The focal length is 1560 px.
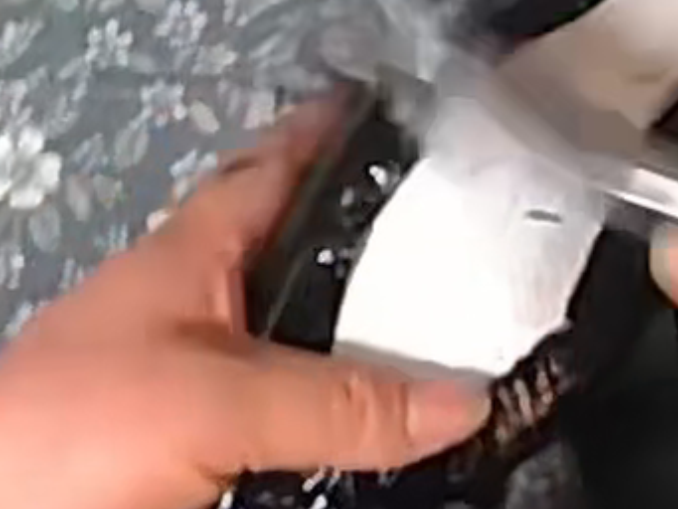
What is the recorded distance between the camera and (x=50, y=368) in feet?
1.068

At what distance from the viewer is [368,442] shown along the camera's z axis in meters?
0.338

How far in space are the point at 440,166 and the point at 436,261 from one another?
22 millimetres

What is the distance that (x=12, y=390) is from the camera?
32.1 centimetres

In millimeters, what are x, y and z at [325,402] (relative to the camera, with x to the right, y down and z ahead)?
(-3, 31, 333)

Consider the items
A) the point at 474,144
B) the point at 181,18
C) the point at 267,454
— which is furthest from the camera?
the point at 181,18

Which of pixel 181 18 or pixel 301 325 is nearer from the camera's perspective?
pixel 301 325

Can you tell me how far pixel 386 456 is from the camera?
13.40 inches

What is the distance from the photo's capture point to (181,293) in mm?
347

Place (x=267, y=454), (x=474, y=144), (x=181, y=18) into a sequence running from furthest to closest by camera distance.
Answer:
(x=181, y=18) → (x=474, y=144) → (x=267, y=454)

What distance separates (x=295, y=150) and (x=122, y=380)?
0.085m

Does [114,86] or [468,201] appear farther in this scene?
[114,86]

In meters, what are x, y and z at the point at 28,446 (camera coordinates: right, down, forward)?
(-0.062, 0.038, 0.319)

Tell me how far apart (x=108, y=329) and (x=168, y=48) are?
111mm

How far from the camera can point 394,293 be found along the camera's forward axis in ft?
1.180

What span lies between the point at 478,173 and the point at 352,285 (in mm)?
40

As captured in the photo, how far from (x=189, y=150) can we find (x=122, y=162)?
18 millimetres

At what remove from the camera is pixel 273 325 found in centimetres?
35.3

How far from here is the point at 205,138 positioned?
1.405 feet

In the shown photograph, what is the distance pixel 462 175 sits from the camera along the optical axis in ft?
1.194

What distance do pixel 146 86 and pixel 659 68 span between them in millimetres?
140

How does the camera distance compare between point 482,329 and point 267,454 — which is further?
point 482,329

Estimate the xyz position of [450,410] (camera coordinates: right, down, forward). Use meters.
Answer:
(0.025, 0.035, 0.349)
